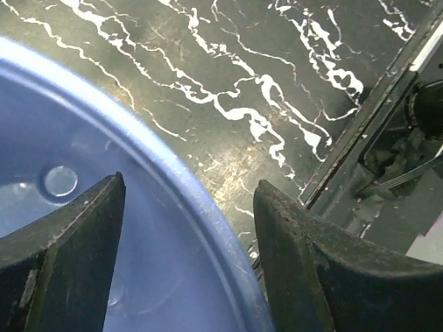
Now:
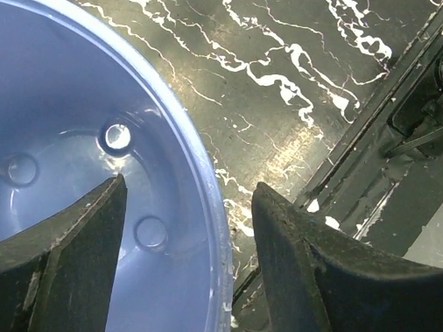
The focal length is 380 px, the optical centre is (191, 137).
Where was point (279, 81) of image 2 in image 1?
[249, 116]
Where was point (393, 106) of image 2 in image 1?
[364, 143]
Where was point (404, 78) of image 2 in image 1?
[374, 114]
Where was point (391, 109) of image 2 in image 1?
[363, 147]
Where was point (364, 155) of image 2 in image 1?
[336, 195]
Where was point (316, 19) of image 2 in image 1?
[288, 49]
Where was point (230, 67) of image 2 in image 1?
[196, 99]
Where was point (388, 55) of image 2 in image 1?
[359, 90]
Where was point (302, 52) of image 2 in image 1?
[273, 85]
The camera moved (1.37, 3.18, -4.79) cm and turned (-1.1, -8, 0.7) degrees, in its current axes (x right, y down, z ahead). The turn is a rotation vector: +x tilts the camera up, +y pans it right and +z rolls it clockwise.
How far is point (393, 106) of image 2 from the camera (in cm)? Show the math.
Match in image 1: (364, 143)
Lens distortion: small
Without the rotation = (364, 143) rotated by (1.1, 8, -0.7) degrees = (433, 133)
Shift in x = 433 - 393 = 40 px
Pixels from centre = 433 - 191 = 242 px
Depth = (focal length · move right - pixels from centre · move ahead) / shift = (380 · 1.37 - 242 · (-4.79)) / 40 = (520.6 - (-1159.18)) / 40 = 1679.78 / 40 = 42.0 cm
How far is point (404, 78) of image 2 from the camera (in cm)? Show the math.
Match in image 1: (374, 114)
Lens distortion: small
Without the rotation = (374, 114) rotated by (1.1, 8, -0.7) degrees = (445, 102)
Shift in x = 445 - 404 = 41 px
Pixels from centre = 445 - 191 = 254 px
Depth = (focal length · move right - pixels from centre · move ahead) / shift = (380 · 1.37 - 254 · (-4.79)) / 41 = (520.6 - (-1216.66)) / 41 = 1737.26 / 41 = 42.4 cm
